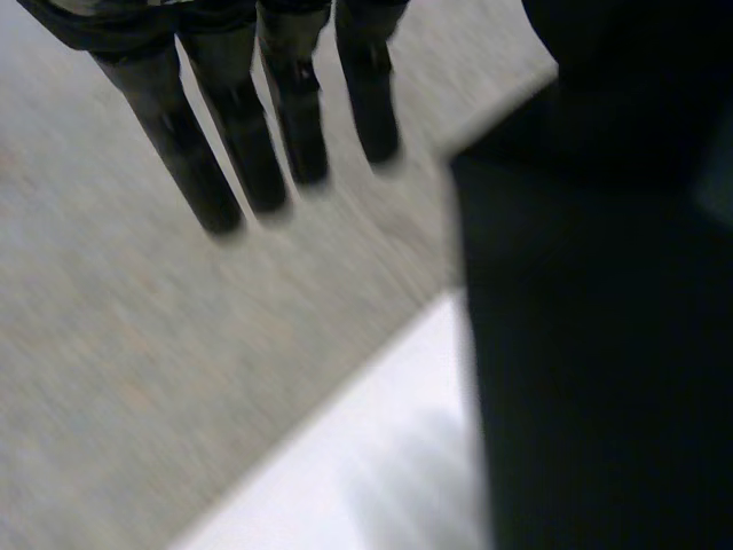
How far does the camera sit from the spot at x=121, y=482? (Unit: millimeters) A rough figure will do. Digits only.
460

I want to know how far the spot at x=392, y=435 is from the camera. (Unit: millimeters) A rough figure will do. Digits only.
384

Say how far the spot at x=444, y=227 is from the spot at x=196, y=224. (Unit: millimeters) A rough figure will do. Digits only.
296

How far is the spot at x=194, y=510 located from the spot at x=392, y=435? (Unit: millimeters) A rough figure will do. Digits only.
258

how far away is the spot at x=131, y=190 from the camera in this shot
(Unit: millimeters) A rough figure will do. Digits only.
456

quick q: the spot at x=194, y=510 under 300 mm from the cam?
Nope.

How far from the camera would you say the spot at x=212, y=301 is? (Unit: millimeters) A rough figure will do. Digits only.
484

